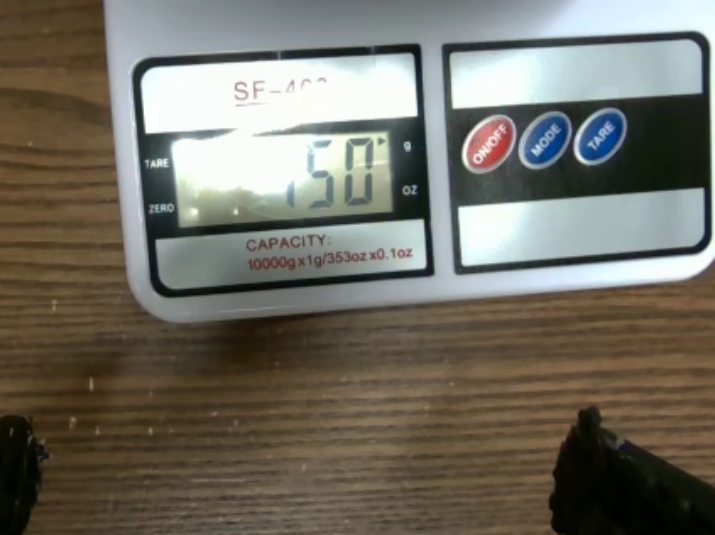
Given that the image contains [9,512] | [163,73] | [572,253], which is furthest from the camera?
[572,253]

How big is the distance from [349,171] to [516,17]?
0.055m

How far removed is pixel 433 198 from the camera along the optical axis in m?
0.136

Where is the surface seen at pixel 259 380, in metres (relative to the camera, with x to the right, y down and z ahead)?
(-0.026, 0.030, 0.144)

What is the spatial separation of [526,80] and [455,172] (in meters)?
0.029

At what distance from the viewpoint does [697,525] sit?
0.226 ft

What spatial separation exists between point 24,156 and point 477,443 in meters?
0.143

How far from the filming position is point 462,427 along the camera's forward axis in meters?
0.152

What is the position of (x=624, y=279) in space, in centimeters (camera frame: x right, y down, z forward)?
(6.8, 0.3, 14.6)

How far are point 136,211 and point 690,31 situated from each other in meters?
0.144

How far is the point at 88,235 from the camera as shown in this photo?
0.454ft

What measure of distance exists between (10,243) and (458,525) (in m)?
0.140

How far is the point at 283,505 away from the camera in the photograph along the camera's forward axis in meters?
0.144

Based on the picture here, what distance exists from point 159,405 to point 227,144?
0.070 metres

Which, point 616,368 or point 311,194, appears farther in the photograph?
point 616,368

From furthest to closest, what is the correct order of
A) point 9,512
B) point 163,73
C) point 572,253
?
point 572,253
point 163,73
point 9,512

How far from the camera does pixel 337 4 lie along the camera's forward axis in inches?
5.03

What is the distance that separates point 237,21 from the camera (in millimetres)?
125

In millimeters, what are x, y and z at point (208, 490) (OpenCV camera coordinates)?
(-39, 58, 141)

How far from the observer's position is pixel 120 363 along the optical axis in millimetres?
139

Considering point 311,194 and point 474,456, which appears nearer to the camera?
point 311,194

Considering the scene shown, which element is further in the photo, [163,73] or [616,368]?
[616,368]

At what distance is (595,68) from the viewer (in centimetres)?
14.0
